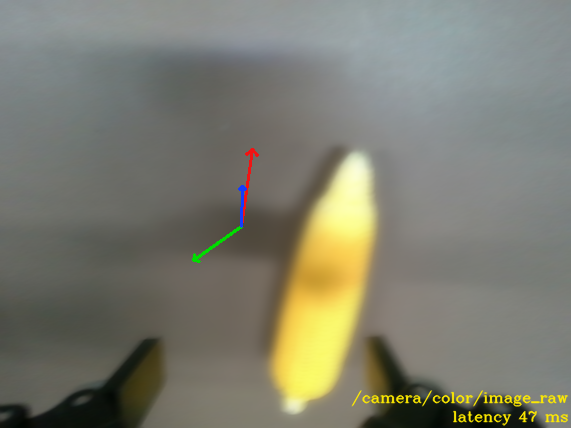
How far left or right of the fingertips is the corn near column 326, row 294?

3.4 cm right

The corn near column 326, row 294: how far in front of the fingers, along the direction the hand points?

around 3.9 cm

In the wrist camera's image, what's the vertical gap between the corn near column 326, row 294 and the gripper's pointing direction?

0.9 cm up

